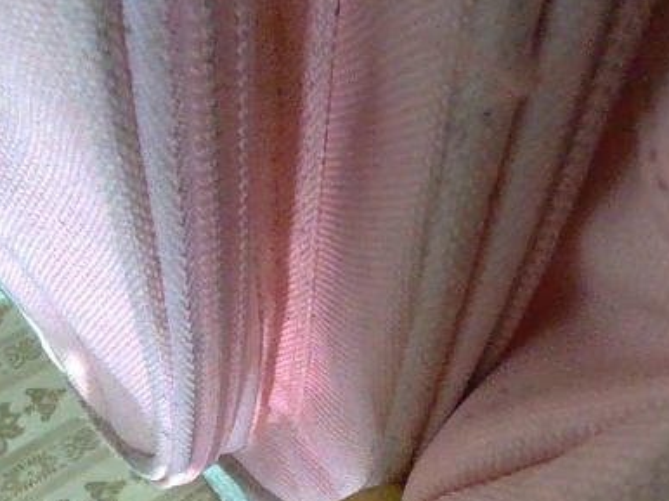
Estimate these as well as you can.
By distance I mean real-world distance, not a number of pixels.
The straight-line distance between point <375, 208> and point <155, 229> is 2.5 cm.
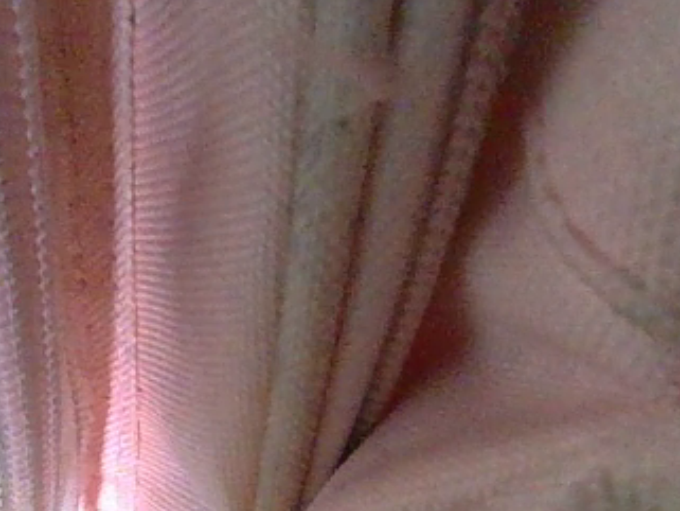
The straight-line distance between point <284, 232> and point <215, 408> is 2.3 cm.
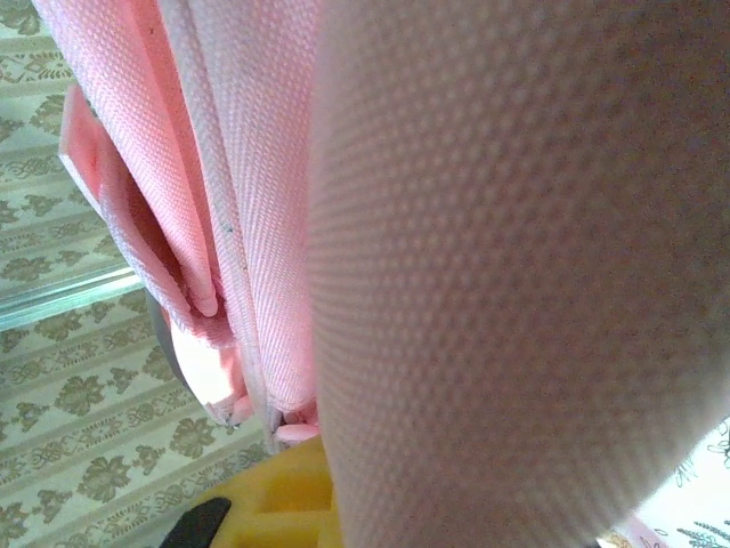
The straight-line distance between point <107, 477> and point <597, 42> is 83.7 cm.
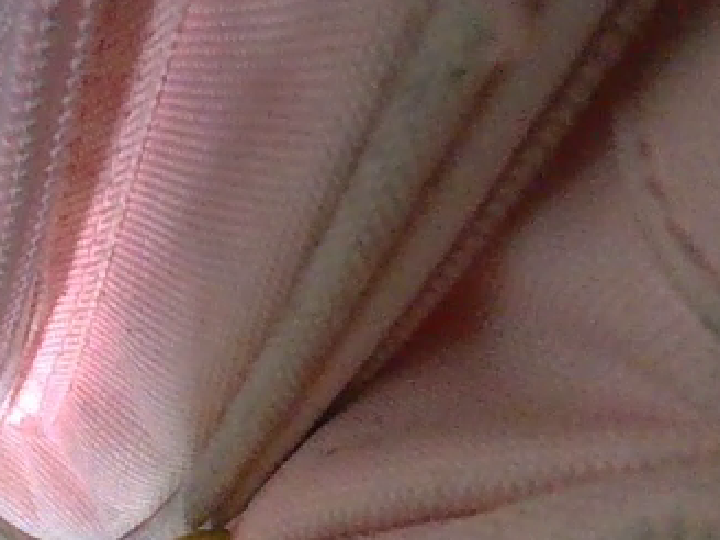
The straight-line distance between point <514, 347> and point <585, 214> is 1.2 cm.
